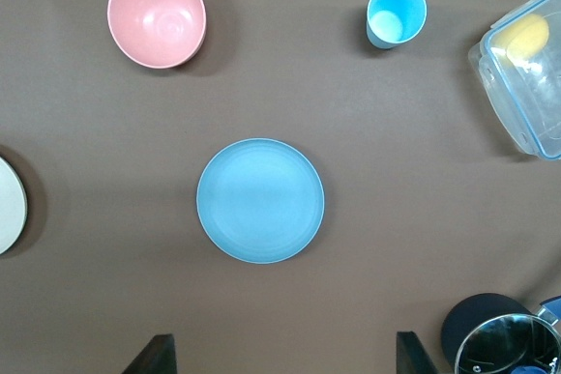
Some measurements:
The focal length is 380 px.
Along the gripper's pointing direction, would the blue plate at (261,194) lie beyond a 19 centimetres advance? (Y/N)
Y.
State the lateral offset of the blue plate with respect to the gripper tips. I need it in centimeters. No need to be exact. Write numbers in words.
Left by seven centimetres.
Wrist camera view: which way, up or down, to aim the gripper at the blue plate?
Up.
